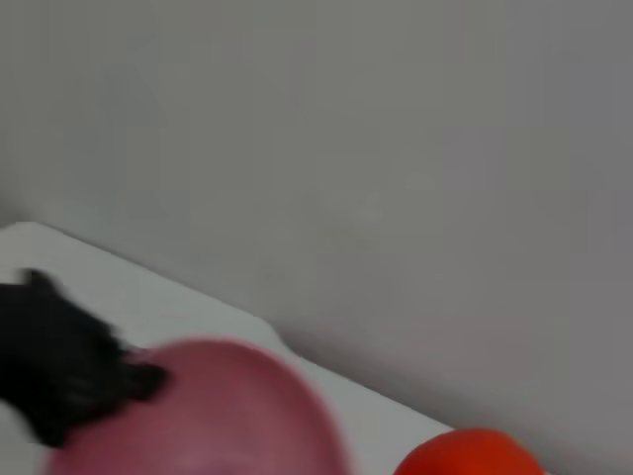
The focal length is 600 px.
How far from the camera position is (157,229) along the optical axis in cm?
61.4

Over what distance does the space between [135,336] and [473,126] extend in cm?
37.8

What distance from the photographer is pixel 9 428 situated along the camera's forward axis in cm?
48.3

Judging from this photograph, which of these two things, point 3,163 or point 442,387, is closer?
point 442,387

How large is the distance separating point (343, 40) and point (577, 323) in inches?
9.72

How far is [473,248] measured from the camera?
0.43 meters

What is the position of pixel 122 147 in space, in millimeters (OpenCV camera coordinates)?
(-193, -87, 578)

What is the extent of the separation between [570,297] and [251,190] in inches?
10.49

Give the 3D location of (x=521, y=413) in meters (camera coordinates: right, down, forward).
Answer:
(0.155, 0.136, 0.472)

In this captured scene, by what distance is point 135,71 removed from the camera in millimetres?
515

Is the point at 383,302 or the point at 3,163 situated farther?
the point at 3,163

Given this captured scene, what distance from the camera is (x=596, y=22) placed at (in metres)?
0.32

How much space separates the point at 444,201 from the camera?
420 millimetres

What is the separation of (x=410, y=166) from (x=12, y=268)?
49.0 centimetres

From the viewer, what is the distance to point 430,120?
39.6cm

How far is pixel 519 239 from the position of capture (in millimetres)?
402

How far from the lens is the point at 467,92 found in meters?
0.37

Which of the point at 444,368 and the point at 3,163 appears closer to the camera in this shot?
the point at 444,368

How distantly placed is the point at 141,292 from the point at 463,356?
0.34m

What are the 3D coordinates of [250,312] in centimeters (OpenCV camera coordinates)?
(-7.3, 7.4, 60.4)

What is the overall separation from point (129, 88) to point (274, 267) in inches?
8.02
